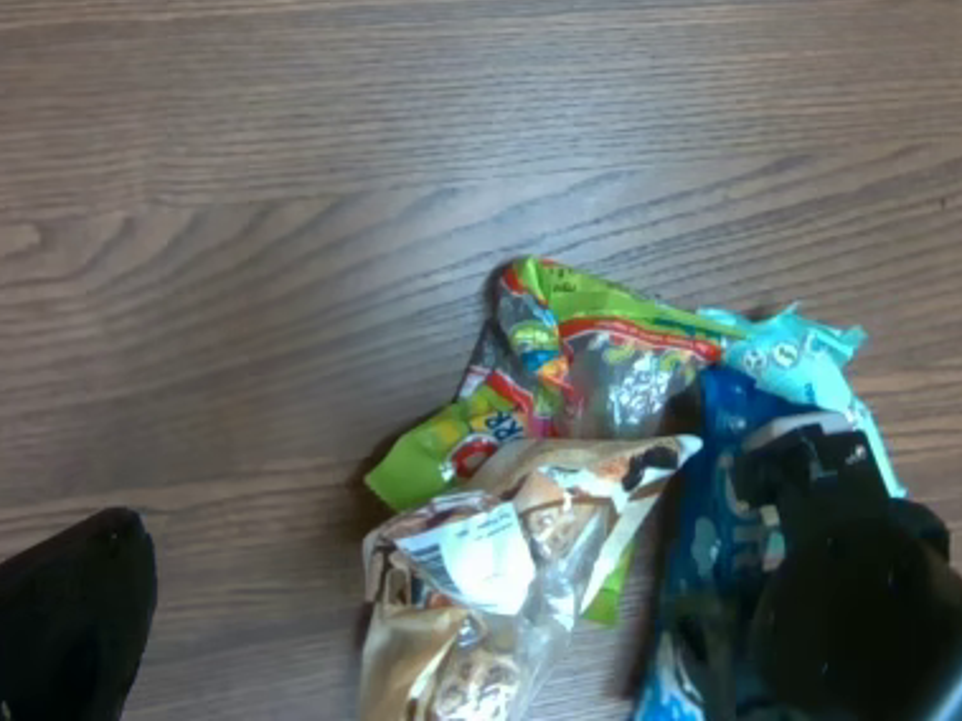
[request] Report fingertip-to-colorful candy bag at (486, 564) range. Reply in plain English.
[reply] About 0.234 m.
